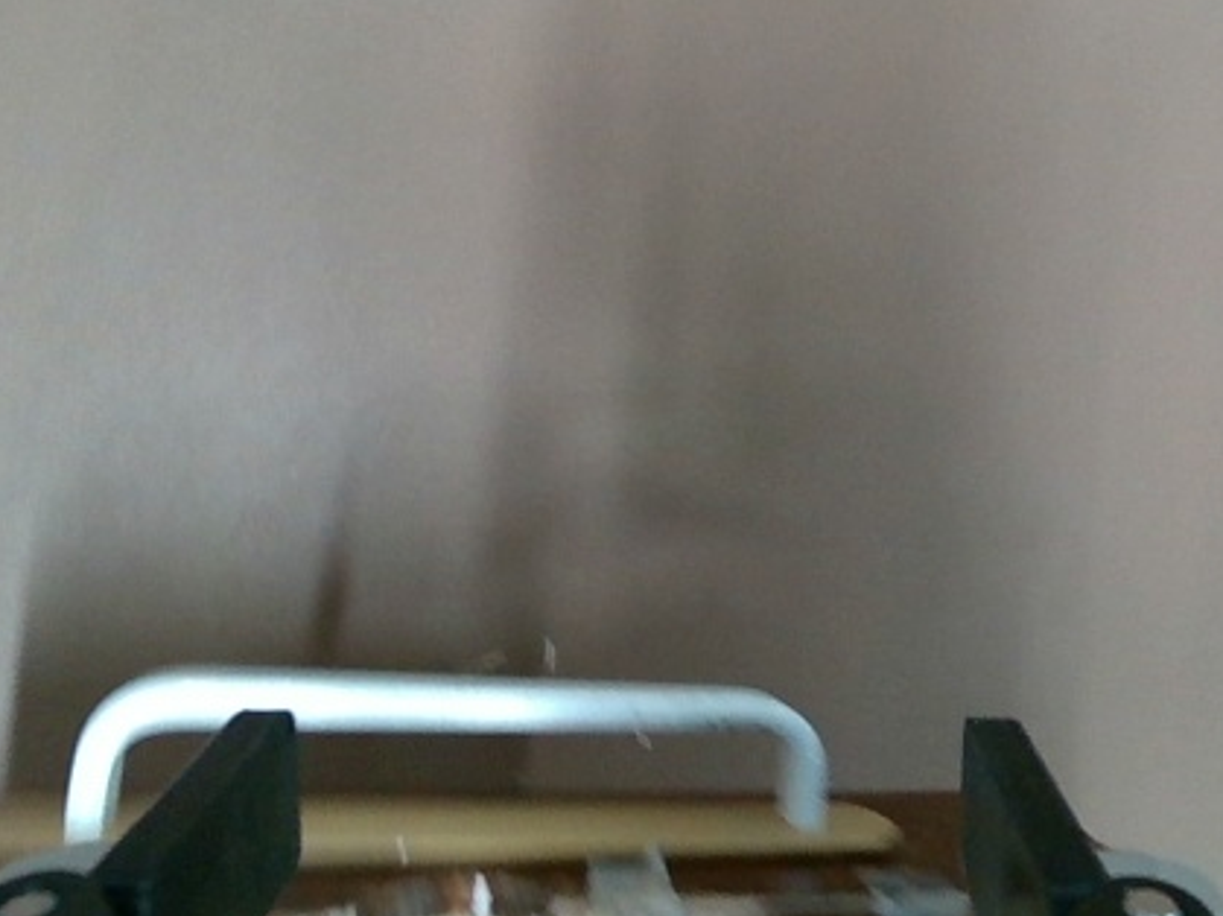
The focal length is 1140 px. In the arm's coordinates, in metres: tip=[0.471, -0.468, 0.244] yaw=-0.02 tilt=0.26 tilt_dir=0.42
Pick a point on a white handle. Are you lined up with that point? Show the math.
White handle: at (179, 698)
Spot straight below the gripper: (516, 505)
Error right in the picture ≈ -0.092 m
Error up in the picture ≈ -0.030 m
Picture right, in the arm's axes = (cos(yaw), sin(yaw)) = (cos(-0.02), sin(-0.02)) = (1.000, -0.020)
Picture up, in the arm's axes = (-sin(yaw), cos(yaw)) = (0.020, 1.000)
Move = error right × picture right + error up × picture up = -0.092 × (1.000, -0.020) + (-0.030) × (0.020, 1.000) = (-0.093, -0.028) m
New position = tip + move = (0.471, -0.468) + (-0.093, -0.028) = (0.378, -0.496) m
Length of the move = √((-0.093)² + (-0.028)²) = 0.097 m
Lined up (within 0.02 m)? 0.097 ≥ 0.02, so no
